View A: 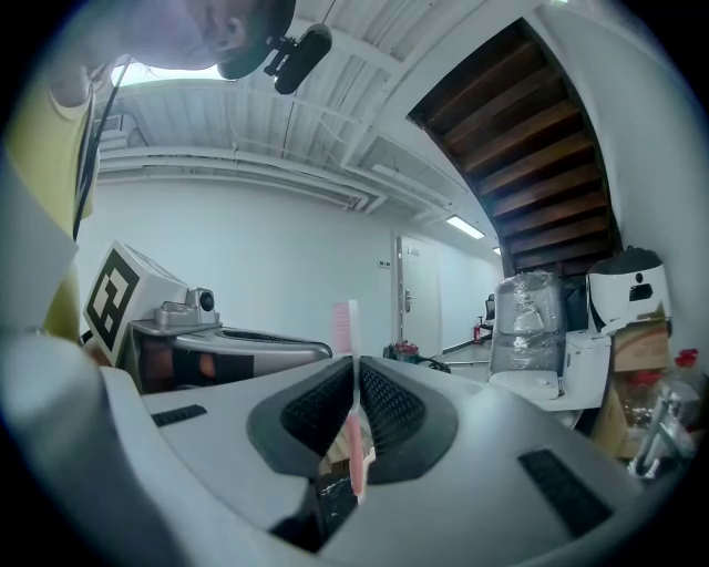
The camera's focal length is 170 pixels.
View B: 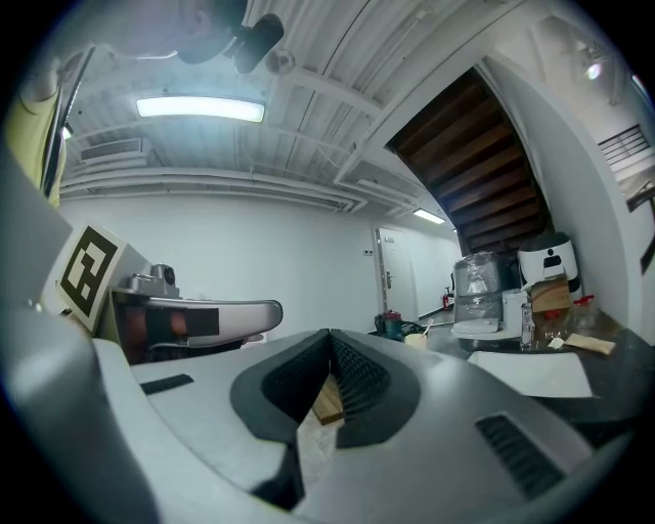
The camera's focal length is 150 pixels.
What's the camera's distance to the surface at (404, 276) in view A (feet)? 8.2 feet
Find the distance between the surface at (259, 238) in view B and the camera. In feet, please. 6.7 feet
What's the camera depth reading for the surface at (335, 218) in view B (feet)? 8.7 feet
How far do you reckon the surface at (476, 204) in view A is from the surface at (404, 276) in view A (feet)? 5.8 feet
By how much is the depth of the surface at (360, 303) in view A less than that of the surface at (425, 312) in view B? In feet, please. 3.7 feet
